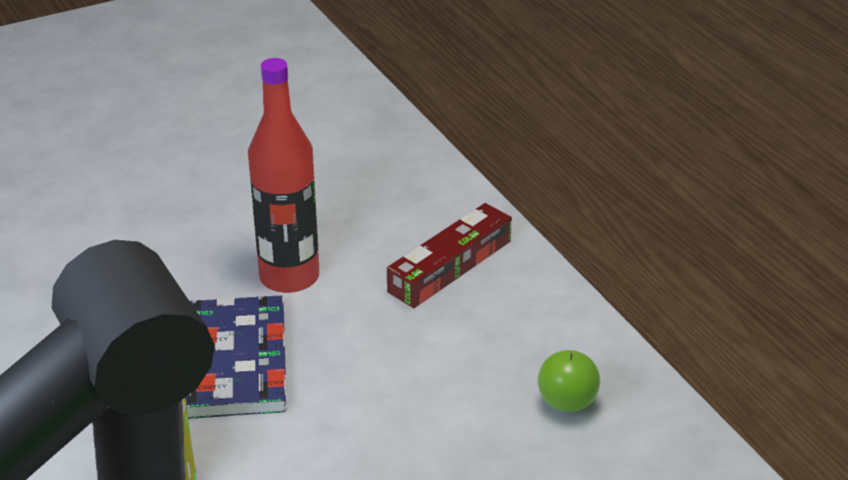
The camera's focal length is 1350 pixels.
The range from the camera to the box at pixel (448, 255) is 1.7 meters.
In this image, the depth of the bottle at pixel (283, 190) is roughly 1.6 meters.
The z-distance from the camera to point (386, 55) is 3.8 meters.
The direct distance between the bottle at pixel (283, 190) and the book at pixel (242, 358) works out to 0.2 meters.
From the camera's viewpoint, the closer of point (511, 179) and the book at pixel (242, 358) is the book at pixel (242, 358).
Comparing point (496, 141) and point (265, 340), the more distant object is point (496, 141).
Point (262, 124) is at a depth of 1.5 meters.
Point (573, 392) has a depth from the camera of 1.5 meters.
